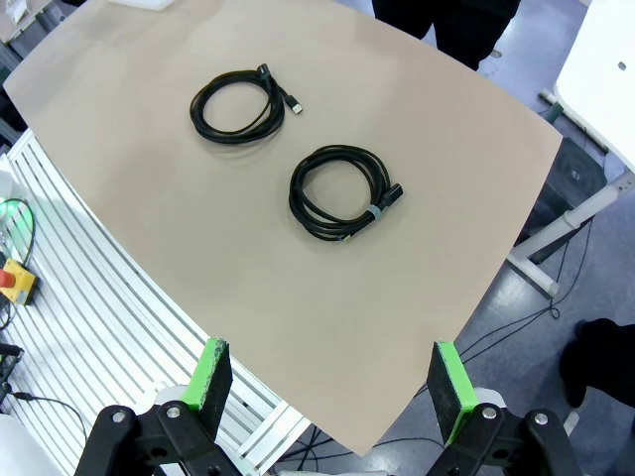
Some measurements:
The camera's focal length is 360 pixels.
Of the spot at (207, 148) and the spot at (69, 325), the more remote from the camera is the spot at (69, 325).
The depth of the tan counter seen at (417, 198) is 0.48 m.
The camera sees the spot at (589, 394) at a depth of 1.17 m.
From the lens, the spot at (317, 456) is about 1.18 m away.
From where the picture was taken, the spot at (156, 145) is about 0.52 m away.
The spot at (197, 201) lies at roughly 0.49 m from the camera.
The spot at (532, 132) sits 0.50 m from the camera.
The actual distance between the spot at (69, 325) and the tan counter seen at (417, 198) is close to 0.69 m.
